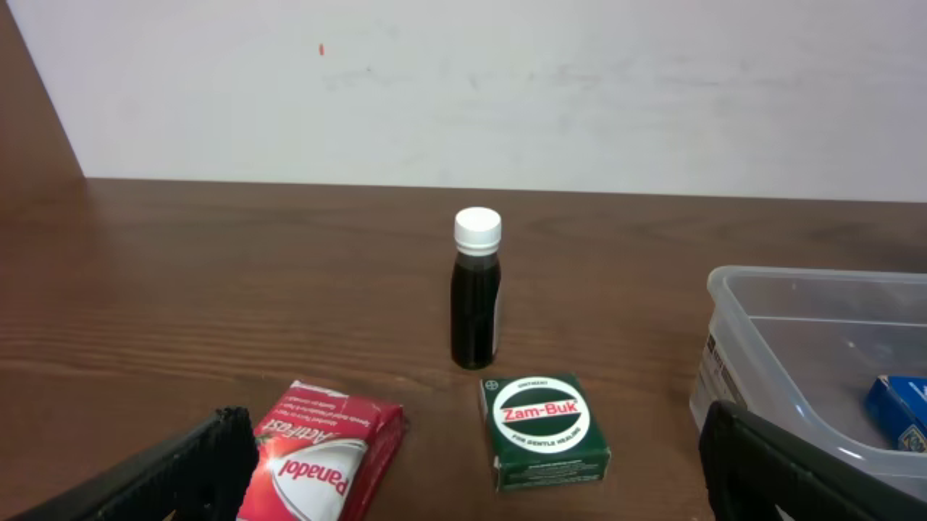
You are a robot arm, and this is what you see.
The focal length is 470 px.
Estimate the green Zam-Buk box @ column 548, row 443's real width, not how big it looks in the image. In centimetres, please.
Around 6.2 cm
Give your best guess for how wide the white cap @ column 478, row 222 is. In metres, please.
Around 0.028 m
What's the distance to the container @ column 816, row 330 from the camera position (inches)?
Around 11.2 in
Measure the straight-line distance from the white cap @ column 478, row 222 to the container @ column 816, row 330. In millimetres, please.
Around 216 mm
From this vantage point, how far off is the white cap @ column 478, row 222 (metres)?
Around 0.291 m
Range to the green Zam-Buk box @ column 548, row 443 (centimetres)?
Around 26.0 cm
